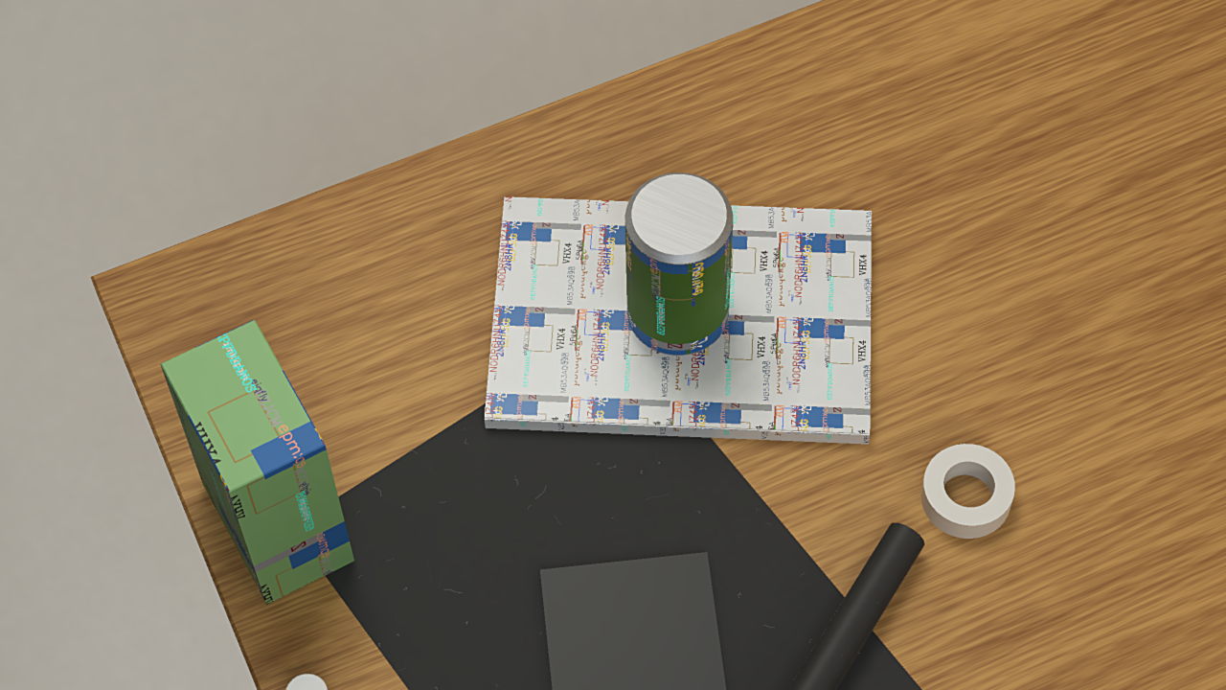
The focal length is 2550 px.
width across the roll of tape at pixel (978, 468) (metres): 0.06
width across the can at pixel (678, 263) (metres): 0.06
